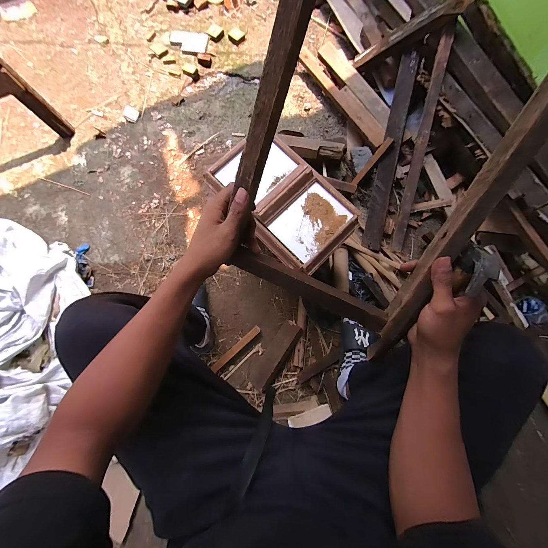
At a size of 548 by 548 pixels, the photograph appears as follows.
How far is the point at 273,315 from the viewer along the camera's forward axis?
84.9cm

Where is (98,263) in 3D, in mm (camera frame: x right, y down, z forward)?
(-659, -40, 895)

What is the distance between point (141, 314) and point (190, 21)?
5.016ft

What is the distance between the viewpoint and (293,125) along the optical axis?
39.41 inches

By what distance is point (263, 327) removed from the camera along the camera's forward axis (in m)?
0.847

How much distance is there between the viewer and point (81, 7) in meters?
1.201

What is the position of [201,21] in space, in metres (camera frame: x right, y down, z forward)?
(-0.346, -1.210, 1.142)

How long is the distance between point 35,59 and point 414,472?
6.616ft

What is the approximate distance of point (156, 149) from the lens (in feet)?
3.263

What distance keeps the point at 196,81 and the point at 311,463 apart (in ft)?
4.758

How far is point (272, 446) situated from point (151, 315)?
30.6 cm

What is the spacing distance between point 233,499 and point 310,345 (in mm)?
514

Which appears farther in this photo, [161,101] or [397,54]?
[161,101]

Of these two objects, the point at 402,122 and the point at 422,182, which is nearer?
the point at 402,122

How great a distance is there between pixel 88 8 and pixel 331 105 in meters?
1.348

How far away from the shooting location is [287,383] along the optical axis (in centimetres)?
80.0

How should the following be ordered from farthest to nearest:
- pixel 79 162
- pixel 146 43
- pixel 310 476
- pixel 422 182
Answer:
pixel 146 43, pixel 79 162, pixel 422 182, pixel 310 476

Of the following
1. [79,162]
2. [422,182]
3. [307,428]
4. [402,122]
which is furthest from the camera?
[79,162]

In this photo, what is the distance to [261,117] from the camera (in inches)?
9.87

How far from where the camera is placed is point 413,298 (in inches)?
12.59

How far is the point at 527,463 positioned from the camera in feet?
2.495

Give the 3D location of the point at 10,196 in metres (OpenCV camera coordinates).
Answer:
(-1.072, -0.317, 0.971)

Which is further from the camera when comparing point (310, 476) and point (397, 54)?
point (397, 54)
